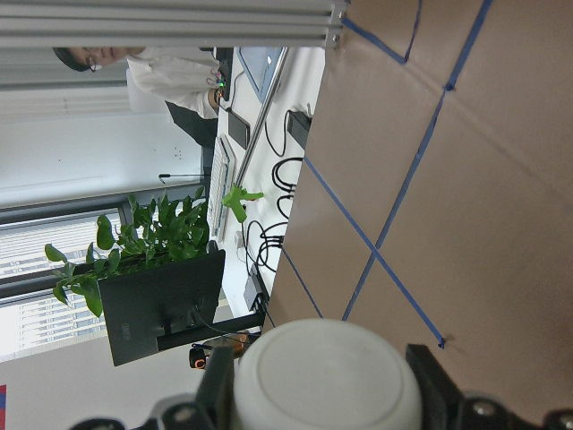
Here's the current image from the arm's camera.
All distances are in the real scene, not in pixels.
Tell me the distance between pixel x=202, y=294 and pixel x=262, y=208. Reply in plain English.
~29.1 cm
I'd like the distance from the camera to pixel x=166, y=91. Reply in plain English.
Depth: 166.8 cm.
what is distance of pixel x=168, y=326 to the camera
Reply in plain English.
I'd say 117.8 cm.
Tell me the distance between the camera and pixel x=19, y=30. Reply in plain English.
Around 41.6 cm.
